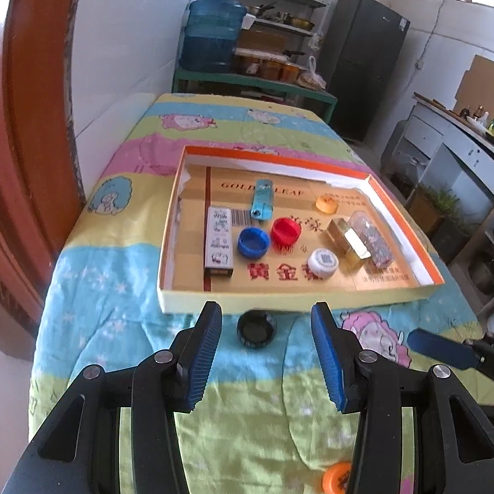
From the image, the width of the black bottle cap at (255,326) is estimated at 3.0 cm.
